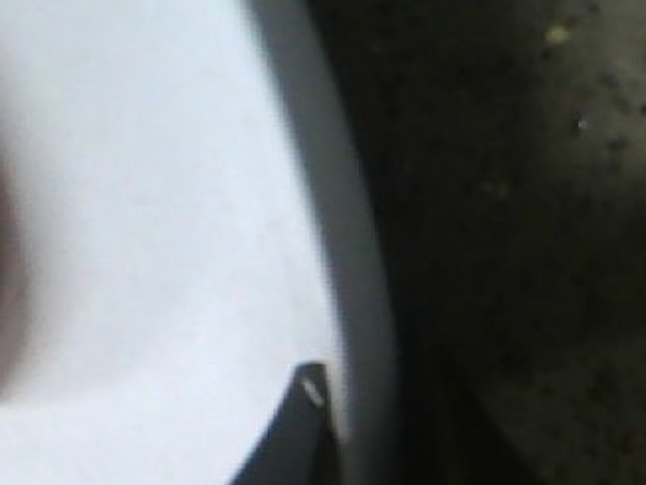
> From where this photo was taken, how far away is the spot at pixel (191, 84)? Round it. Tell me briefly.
Looks like 14 centimeters.
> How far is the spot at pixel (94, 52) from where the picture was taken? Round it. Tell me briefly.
The camera is 15 centimeters from the spot at pixel (94, 52).
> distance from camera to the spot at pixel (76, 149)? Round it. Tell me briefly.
The depth is 16 centimeters.
